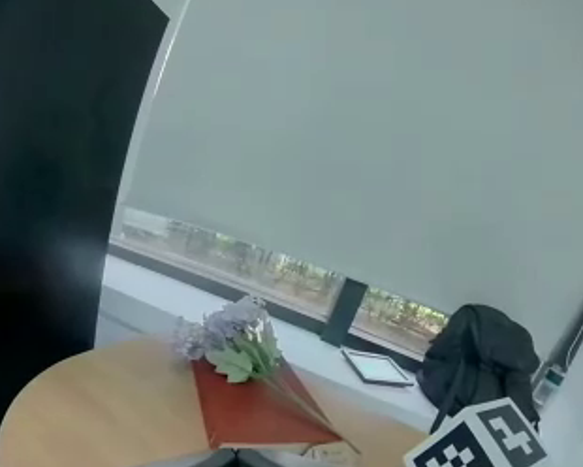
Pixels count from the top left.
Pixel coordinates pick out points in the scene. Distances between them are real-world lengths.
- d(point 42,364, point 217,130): 79 cm
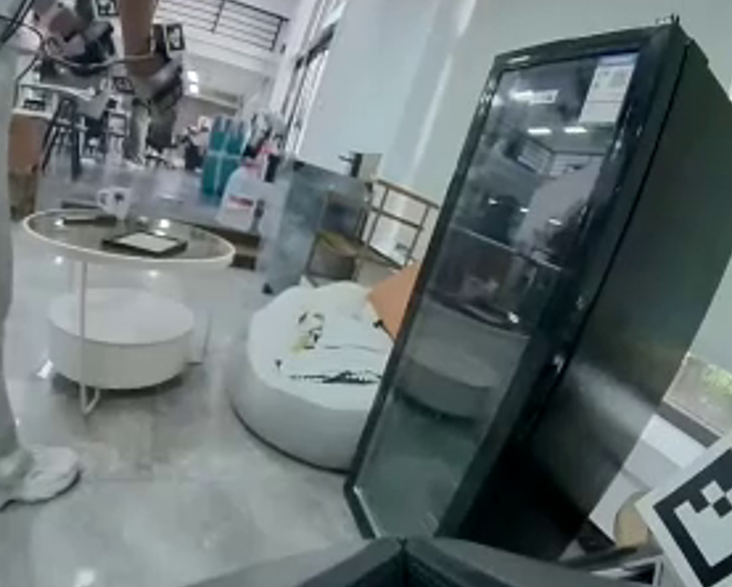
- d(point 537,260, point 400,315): 102 cm
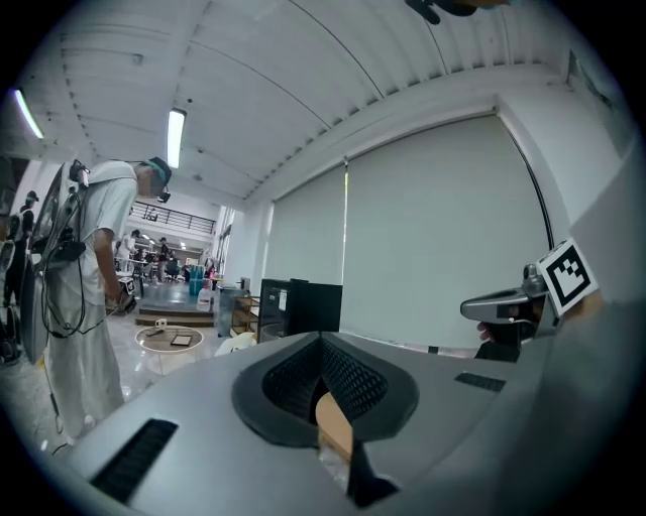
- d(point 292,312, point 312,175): 192 cm
